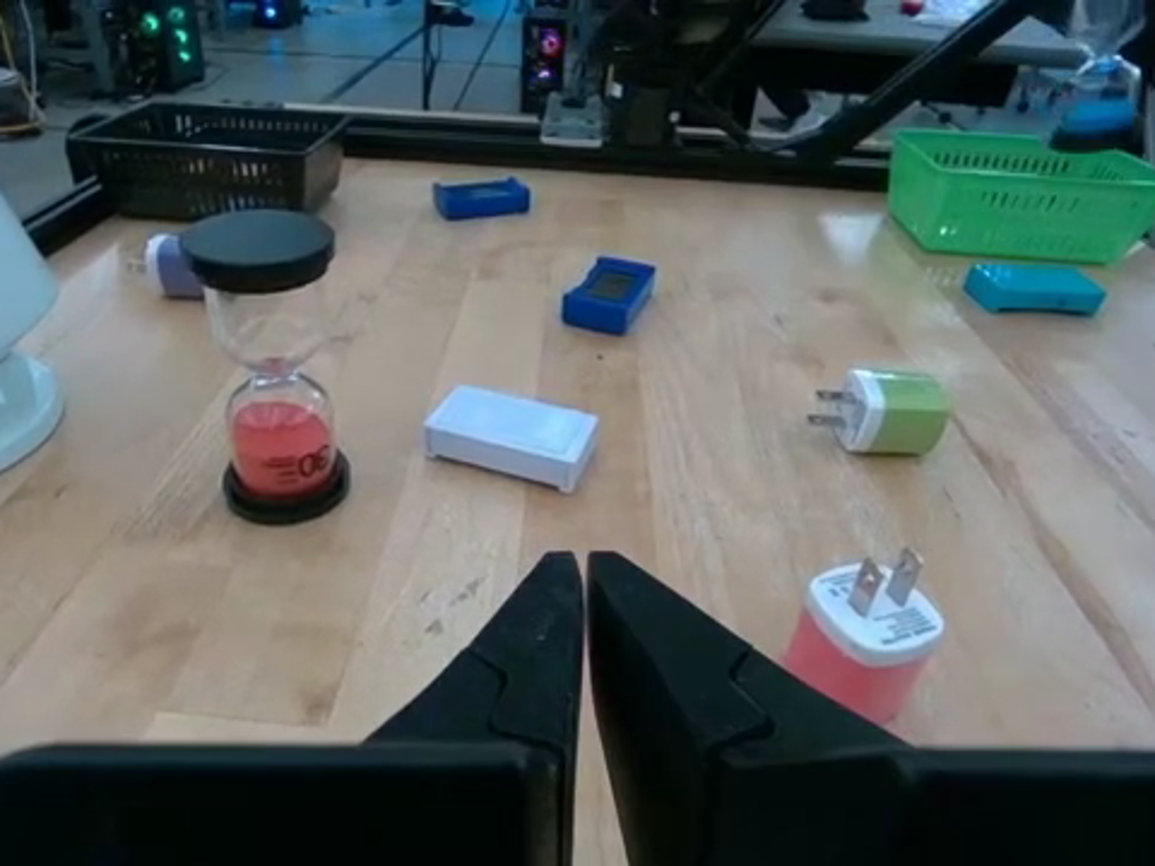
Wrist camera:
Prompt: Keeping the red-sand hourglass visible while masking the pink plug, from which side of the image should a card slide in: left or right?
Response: right

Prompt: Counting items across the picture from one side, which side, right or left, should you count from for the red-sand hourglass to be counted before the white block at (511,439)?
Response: left

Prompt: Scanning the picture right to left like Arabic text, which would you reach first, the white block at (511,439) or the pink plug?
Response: the pink plug

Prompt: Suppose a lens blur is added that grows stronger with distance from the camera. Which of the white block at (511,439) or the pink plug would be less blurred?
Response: the pink plug

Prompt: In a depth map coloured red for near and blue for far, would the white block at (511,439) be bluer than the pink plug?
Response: yes

